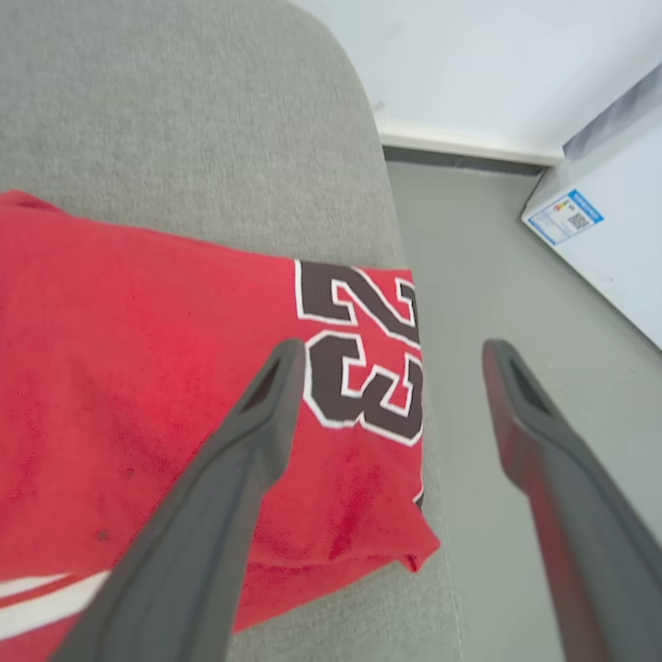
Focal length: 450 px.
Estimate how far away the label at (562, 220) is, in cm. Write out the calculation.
True size: about 9.8 cm
Endpoints: (541, 235), (589, 203)
Apparent size = sqrt((589 - 541)^2 + (235 - 203)^2) = 58 px
Distance from the camera = focal length * true size / apparent size = 450 * 9.8 / 58 = 76.0 cm
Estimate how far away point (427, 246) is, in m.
0.72
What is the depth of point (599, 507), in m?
0.07
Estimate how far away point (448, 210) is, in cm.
77.1
